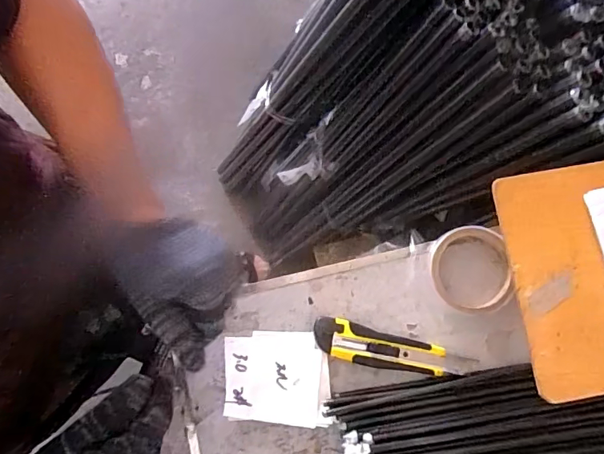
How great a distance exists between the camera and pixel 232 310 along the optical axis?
0.495 metres

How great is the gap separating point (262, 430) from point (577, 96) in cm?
56.7

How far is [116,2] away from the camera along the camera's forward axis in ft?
4.725

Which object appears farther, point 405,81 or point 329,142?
point 329,142

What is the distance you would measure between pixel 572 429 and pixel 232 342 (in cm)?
35.2

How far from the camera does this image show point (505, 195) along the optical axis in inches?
16.03

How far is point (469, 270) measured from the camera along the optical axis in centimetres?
50.8

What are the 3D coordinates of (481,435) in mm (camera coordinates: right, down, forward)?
(176, 205, 454)

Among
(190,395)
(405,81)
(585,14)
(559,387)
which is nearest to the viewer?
(559,387)

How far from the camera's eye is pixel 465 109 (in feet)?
2.392

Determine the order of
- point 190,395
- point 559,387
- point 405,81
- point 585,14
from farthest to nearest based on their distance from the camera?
point 405,81, point 585,14, point 190,395, point 559,387

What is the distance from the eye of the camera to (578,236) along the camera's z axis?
40.1 centimetres

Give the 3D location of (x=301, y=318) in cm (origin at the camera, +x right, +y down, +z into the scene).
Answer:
(0.0, 9.8, 49.3)

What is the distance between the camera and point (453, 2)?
2.135ft

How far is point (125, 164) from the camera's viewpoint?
361 millimetres

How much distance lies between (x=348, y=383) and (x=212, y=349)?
147 millimetres

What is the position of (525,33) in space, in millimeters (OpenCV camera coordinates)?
(317, -275, 656)

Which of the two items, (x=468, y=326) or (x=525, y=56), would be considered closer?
(x=468, y=326)

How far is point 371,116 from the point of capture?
33.92 inches

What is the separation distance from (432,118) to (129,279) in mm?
608

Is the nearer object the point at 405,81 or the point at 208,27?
the point at 405,81

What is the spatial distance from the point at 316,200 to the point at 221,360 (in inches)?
25.77

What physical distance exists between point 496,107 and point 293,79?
37.9cm
